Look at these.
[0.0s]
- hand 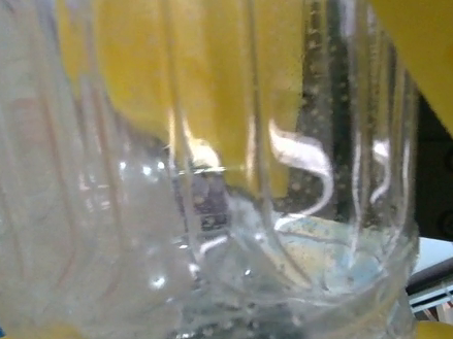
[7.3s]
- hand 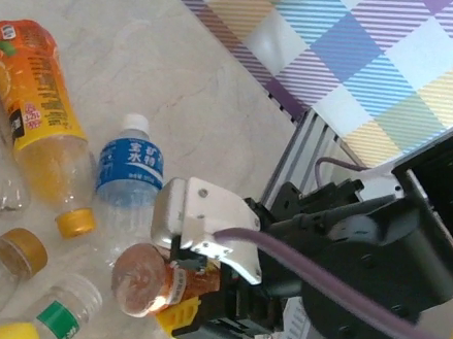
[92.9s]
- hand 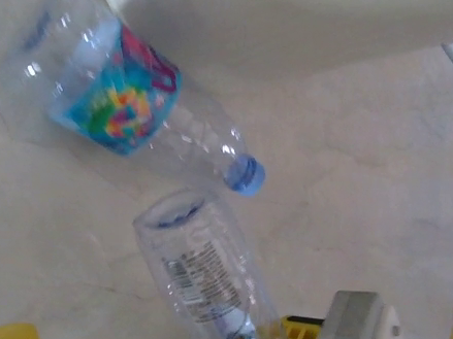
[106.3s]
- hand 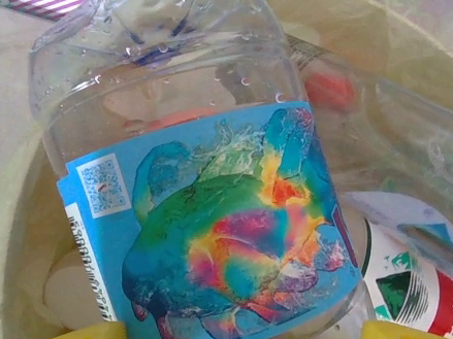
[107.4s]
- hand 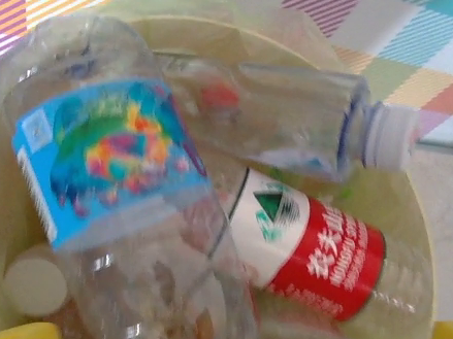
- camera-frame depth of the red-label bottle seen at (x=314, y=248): 21.7 cm
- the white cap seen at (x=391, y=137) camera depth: 18.6 cm
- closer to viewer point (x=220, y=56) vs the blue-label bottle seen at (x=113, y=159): the blue-label bottle seen at (x=113, y=159)
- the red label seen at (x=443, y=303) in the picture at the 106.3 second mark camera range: 15.9 cm
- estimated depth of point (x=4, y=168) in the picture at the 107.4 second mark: 19.6 cm
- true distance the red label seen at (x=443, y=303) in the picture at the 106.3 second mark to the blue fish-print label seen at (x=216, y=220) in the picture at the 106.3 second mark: 12.5 cm
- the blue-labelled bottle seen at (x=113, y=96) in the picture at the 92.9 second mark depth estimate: 22.5 cm
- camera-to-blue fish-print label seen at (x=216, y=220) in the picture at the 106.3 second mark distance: 8.6 cm
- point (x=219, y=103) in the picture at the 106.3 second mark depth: 9.3 cm
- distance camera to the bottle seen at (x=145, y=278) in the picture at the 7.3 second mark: 30.2 cm
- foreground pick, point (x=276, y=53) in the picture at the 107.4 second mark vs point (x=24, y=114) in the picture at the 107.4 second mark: point (x=24, y=114) in the picture at the 107.4 second mark
